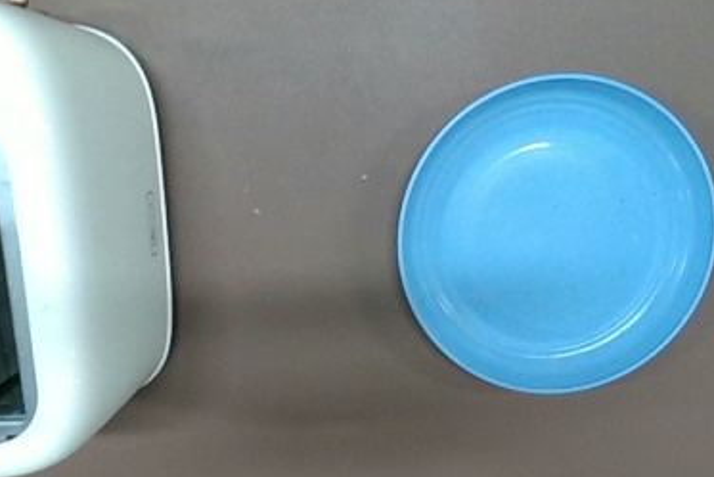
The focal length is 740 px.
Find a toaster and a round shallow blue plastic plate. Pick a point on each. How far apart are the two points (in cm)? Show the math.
Toaster: at (12, 121), depth ≈ 31.3 cm
Round shallow blue plastic plate: at (556, 234), depth ≈ 47.6 cm
Gap in the image plane ≈ 27.6 cm
Depth gap = 47.6 − 31.3 = 16.3 cm
Distance = √(gap in the image plane² + depth gap²) = √(27.6² + 16.3²) = 32.1 cm
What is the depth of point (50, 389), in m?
0.339
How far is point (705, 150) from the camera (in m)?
0.468
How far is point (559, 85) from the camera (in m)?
0.442
